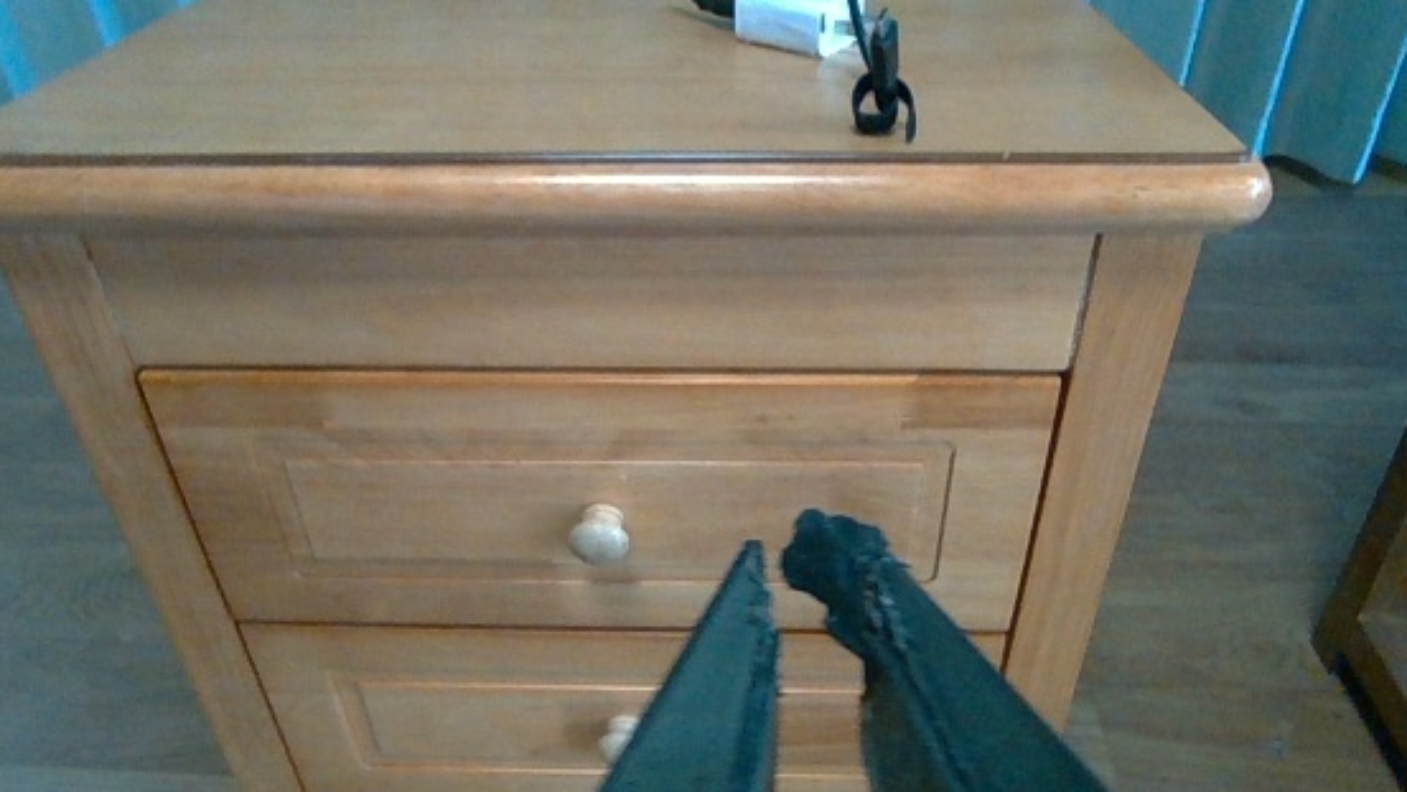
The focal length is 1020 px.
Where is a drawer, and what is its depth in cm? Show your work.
Location: (357, 497)
Edge pixels: (183, 497), (1033, 502)
Size in pixels = √((1033 − 183)² + (502 − 497)²) = 850 px
Real size ≈ 37.5 cm
Depth = focal length × real size ÷ size in pixels = 1020 × 37.5 ÷ 850 = 45.0 cm
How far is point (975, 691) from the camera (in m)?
0.076
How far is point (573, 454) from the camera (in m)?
0.428
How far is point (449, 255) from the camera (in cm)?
38.2
